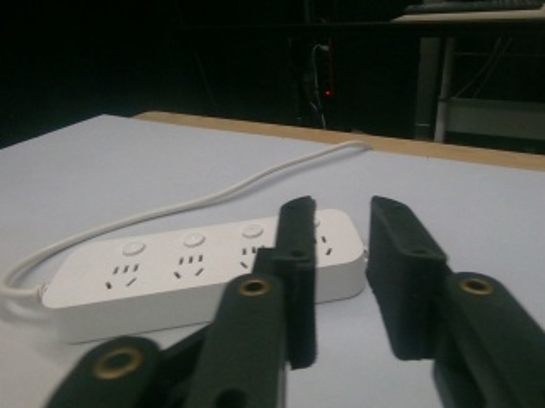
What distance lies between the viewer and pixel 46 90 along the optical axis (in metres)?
1.054

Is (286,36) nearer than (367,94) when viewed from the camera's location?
Yes

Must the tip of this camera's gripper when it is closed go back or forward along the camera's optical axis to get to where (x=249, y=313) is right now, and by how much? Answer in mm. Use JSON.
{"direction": "back", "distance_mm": 49}

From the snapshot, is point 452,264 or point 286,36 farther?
point 286,36

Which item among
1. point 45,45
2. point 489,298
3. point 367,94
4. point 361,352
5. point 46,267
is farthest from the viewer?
point 367,94

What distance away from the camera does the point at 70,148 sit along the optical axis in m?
0.576

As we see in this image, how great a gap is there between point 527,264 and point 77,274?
31.0 centimetres

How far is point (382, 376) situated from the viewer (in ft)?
0.632

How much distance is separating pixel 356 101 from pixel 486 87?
65.9cm

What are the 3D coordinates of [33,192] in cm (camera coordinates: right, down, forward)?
(-27.6, -1.3, 44.8)

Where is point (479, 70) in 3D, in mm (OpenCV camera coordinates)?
(988, -639, 1686)

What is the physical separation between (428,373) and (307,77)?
6.433 feet

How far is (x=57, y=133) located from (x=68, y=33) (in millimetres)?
608

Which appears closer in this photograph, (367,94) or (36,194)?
(36,194)

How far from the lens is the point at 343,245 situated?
24.7cm

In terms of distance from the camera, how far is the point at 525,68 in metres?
1.602

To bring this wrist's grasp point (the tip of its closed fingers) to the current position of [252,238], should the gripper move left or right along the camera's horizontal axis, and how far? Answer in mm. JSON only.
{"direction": "left", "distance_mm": 31}

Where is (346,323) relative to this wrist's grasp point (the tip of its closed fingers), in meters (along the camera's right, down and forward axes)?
(0.029, 0.068, 0.117)

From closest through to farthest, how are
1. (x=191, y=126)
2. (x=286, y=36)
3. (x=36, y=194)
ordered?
(x=36, y=194), (x=191, y=126), (x=286, y=36)

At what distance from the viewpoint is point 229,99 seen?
1.757m

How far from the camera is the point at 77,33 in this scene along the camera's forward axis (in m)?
1.119

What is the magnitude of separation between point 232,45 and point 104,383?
68.75 inches

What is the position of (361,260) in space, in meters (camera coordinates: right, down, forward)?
(0.059, 0.037, 0.238)

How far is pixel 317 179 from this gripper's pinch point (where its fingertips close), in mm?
299

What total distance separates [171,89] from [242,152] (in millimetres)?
1168

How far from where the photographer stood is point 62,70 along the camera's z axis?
3.572 ft

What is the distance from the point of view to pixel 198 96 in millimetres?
1707
